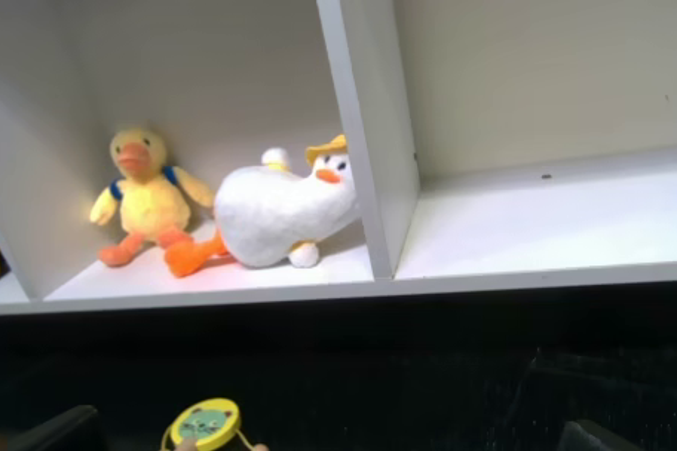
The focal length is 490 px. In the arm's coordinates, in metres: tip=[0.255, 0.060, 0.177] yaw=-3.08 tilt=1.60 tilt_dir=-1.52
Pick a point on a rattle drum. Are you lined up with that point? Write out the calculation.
Rattle drum: pixel (195, 447)
Where the gripper would land if it went straight down: below the picture
Offset right in the picture: about -0.138 m
Offset up in the picture: about 0.164 m
Picture right, in the arm's axes = (cos(yaw), sin(yaw)) = (cos(-3.08), sin(-3.08)) = (-0.998, -0.062)
Picture up, in the arm's axes = (-sin(yaw), cos(yaw)) = (0.062, -0.998)
Move = offset right * picture right + offset up * picture up = -0.138 * (-0.998, -0.062) + 0.164 * (0.062, -0.998) = (0.148, -0.155) m
Goal = tip + move = (0.255, 0.060) + (0.148, -0.155) = (0.403, -0.095) m
Distance to move = sqrt(0.148^2 + (-0.155)^2) = 0.214 m
Lined up (within 0.02 m)? 0.214 >= 0.02, so no
